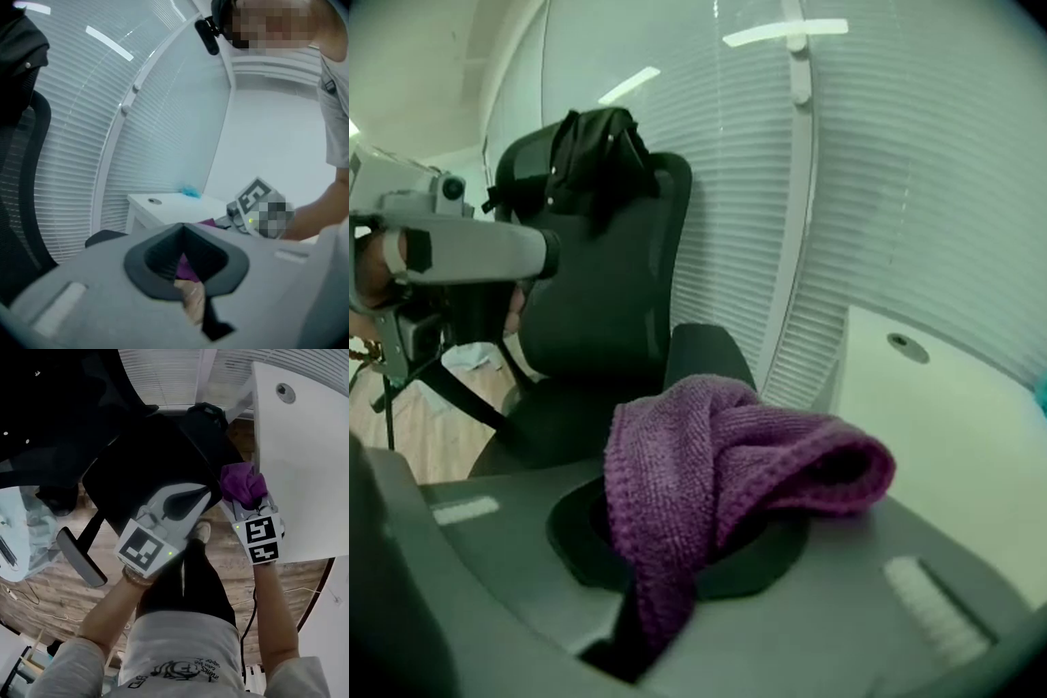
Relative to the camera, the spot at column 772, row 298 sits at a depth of 0.434 m.
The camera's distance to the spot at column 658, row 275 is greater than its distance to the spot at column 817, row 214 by 0.121 m.
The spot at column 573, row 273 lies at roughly 0.408 m from the camera.
